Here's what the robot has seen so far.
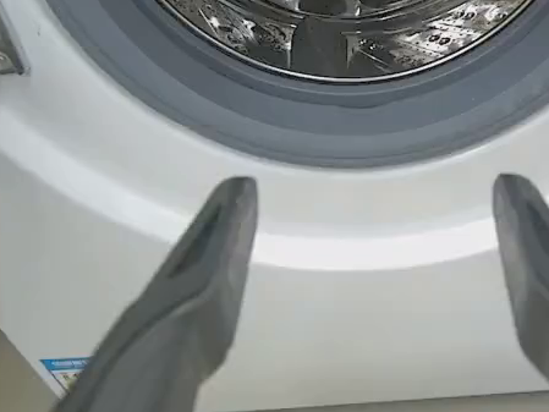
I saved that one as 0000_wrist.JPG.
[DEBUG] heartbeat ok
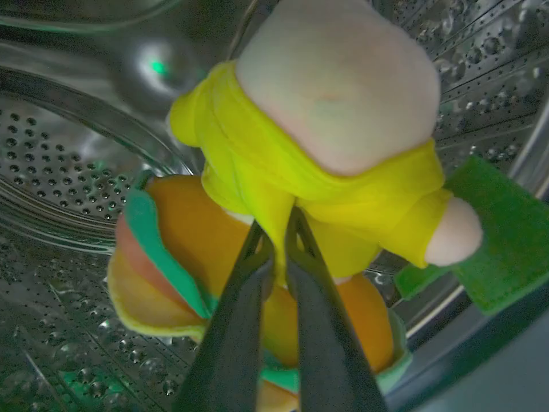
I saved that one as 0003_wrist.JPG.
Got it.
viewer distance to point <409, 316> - 178 mm
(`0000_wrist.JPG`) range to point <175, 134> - 393 mm
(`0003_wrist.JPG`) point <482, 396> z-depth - 133 mm
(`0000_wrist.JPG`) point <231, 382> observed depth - 556 mm
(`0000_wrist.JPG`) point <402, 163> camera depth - 388 mm
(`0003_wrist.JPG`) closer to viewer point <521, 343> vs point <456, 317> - Point <521, 343>
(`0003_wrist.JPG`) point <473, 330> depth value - 146 mm
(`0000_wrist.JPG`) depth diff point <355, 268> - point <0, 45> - 81 mm
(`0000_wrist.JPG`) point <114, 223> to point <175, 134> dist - 77 mm
